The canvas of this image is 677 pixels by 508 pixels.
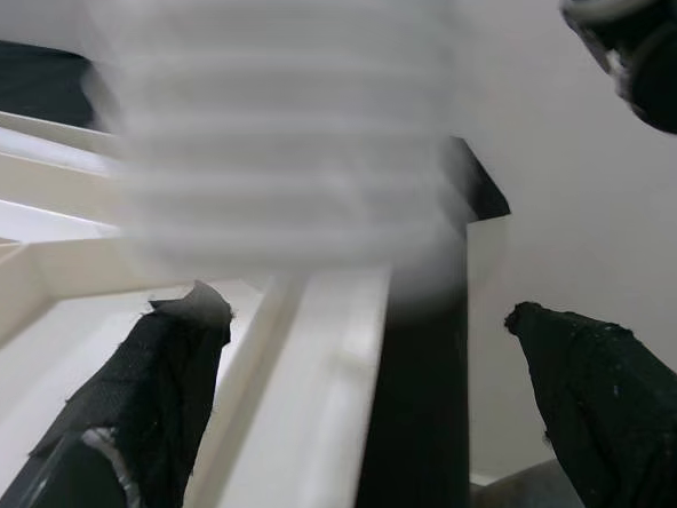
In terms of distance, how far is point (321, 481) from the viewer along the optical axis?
152mm

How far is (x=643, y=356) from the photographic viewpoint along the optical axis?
0.073 metres

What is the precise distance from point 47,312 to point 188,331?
0.530ft

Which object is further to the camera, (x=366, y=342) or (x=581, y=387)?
(x=366, y=342)

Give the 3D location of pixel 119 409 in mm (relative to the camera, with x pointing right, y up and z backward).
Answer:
(-28, -20, -60)

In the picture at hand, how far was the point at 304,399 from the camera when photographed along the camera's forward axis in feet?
0.581

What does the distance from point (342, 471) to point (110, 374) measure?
10.9cm

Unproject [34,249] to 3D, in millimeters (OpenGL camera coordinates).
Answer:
(-135, 2, -210)

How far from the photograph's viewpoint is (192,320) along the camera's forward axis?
0.275 feet

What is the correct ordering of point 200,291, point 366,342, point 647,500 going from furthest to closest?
1. point 366,342
2. point 200,291
3. point 647,500

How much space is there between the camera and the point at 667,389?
0.066 meters

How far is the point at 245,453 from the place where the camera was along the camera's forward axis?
156 mm

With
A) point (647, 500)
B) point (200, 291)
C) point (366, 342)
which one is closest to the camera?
point (647, 500)

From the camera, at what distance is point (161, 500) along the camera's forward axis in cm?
6.6

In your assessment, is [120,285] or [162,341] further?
[120,285]

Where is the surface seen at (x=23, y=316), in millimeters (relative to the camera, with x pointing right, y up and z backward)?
(-134, -27, -201)

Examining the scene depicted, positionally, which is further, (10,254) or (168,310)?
(10,254)

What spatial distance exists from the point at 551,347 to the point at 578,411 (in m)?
0.014

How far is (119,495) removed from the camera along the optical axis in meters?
0.059

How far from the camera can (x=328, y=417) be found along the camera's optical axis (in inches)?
6.75

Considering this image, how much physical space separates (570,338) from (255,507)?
4.24 inches

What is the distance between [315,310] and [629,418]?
154mm

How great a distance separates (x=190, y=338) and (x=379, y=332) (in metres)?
0.132
